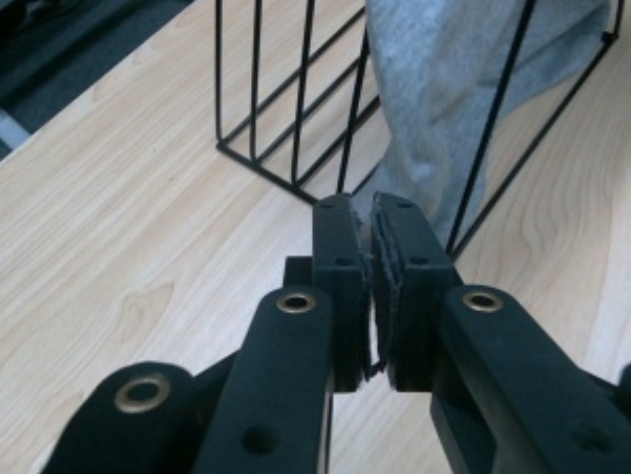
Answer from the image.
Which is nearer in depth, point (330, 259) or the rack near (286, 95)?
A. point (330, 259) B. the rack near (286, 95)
A. point (330, 259)

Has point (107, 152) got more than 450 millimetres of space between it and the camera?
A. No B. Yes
A. No

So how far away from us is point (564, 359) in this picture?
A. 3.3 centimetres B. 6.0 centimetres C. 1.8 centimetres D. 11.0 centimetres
B. 6.0 centimetres

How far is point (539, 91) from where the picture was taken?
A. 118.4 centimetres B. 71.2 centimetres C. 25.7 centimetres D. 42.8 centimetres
C. 25.7 centimetres

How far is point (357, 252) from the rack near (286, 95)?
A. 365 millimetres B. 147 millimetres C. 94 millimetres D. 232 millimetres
D. 232 millimetres

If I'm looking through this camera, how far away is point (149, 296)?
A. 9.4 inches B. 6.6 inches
A. 9.4 inches

